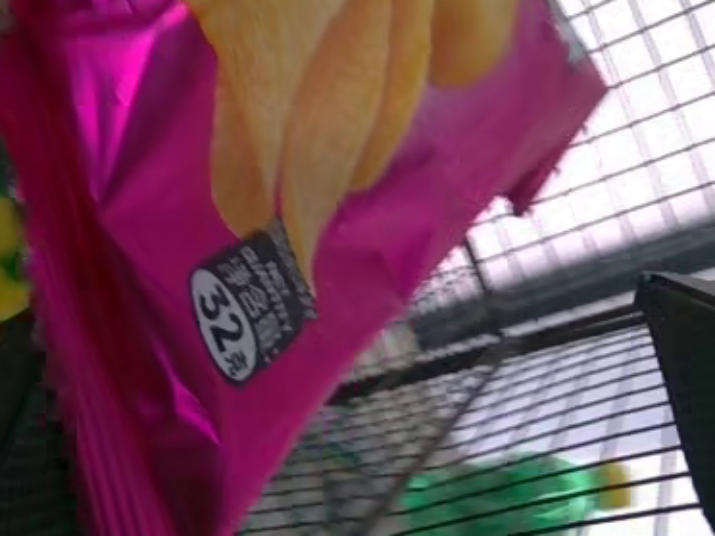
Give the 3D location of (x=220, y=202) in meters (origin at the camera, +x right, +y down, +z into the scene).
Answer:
(-0.015, -0.007, 0.083)

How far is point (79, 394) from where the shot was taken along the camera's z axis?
7.0 centimetres

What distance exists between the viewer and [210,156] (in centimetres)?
8.2

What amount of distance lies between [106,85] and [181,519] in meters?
0.04

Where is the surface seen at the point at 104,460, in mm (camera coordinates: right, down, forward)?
(-24, 19, 73)

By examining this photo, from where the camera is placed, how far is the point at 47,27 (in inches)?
2.77

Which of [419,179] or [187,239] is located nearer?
[187,239]

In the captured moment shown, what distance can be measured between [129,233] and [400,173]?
5.5 cm

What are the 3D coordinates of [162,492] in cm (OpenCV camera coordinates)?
(-2.0, 2.3, 7.8)

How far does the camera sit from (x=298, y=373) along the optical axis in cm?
9.5

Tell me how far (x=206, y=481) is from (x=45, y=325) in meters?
0.02

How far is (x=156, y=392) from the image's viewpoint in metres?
0.08

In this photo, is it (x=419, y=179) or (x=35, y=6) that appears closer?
(x=35, y=6)

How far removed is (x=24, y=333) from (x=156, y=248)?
0.049ft

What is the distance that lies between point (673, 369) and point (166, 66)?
7.4 cm

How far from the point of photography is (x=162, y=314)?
0.08 metres

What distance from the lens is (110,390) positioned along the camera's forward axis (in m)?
0.07

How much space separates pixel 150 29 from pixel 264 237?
2.7 centimetres

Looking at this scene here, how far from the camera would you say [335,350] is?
0.10m

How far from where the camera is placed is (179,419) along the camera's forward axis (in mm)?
78
